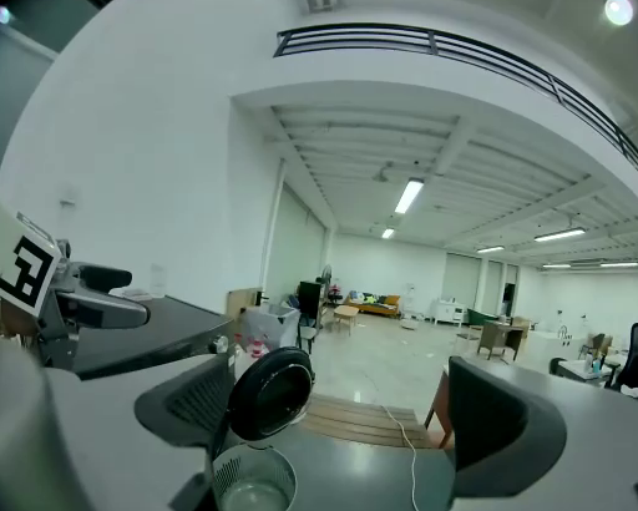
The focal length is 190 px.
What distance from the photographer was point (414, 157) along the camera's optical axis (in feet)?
6.679

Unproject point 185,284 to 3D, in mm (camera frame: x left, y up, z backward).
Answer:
(993, -201, -1233)

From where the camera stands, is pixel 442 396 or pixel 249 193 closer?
pixel 442 396

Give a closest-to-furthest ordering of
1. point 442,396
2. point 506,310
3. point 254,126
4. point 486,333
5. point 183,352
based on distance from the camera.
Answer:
point 183,352
point 442,396
point 254,126
point 486,333
point 506,310

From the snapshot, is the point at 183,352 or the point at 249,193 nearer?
the point at 183,352

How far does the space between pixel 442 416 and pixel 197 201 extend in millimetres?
2304

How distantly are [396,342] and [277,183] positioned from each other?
3603mm

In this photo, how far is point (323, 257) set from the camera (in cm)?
541.0

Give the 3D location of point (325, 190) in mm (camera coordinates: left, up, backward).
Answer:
(-126, 1292, -3628)

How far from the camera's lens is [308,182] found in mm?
3134

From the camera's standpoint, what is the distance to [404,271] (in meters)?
5.164

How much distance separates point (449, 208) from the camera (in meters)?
3.040

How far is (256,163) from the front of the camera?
6.189 feet

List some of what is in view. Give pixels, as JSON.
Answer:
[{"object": "basket", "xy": [256, 494]}]

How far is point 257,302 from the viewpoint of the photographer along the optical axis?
215.6 centimetres

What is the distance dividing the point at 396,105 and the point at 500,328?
4090 millimetres

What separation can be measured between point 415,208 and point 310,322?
2933 mm

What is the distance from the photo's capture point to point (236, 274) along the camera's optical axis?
1.830 m
